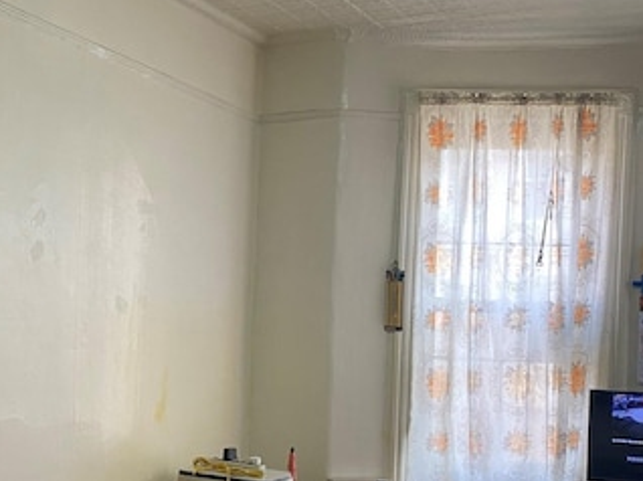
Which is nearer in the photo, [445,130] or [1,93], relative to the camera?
[1,93]

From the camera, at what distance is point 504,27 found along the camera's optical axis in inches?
182

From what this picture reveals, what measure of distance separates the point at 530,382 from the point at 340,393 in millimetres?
870

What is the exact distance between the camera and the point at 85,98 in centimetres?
346

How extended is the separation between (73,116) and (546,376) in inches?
96.8

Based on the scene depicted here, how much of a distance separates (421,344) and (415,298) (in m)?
0.22

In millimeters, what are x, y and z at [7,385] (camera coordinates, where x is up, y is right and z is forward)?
(-471, -1031, 3010)

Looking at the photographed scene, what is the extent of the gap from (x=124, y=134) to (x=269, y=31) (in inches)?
49.7

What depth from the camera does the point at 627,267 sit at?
14.9 feet

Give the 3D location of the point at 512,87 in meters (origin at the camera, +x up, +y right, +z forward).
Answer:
(0.71, 0.88, 4.72)

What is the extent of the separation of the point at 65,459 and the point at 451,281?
6.84 feet

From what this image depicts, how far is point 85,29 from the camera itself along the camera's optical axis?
3462mm

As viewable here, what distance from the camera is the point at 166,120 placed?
13.1ft

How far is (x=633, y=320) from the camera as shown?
4520 millimetres

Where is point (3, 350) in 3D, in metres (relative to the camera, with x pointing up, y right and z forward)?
(-0.36, -1.04, 3.00)

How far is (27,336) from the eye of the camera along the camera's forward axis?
312 centimetres

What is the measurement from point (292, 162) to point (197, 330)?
102 cm

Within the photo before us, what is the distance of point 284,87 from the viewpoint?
4.78 metres

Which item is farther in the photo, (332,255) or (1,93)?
(332,255)

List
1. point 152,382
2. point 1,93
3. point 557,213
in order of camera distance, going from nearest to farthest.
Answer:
point 1,93 → point 152,382 → point 557,213

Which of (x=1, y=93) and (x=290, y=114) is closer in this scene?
(x=1, y=93)

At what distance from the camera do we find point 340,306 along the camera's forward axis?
4.61 m

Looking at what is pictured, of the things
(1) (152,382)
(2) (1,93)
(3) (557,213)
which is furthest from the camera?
(3) (557,213)
